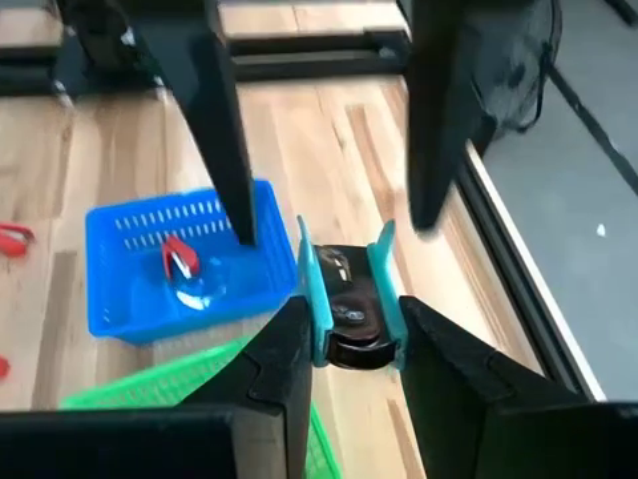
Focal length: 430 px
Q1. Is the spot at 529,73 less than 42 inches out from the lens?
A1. no

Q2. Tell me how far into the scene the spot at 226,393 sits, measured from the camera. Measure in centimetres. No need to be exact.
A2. 6 centimetres, roughly.

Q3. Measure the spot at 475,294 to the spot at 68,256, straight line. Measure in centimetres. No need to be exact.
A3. Approximately 38 centimetres.

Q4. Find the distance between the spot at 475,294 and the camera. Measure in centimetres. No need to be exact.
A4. The depth is 40 centimetres.

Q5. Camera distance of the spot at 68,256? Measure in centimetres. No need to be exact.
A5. I'd say 39 centimetres.

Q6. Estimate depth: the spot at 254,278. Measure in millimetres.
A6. 391 millimetres or so.

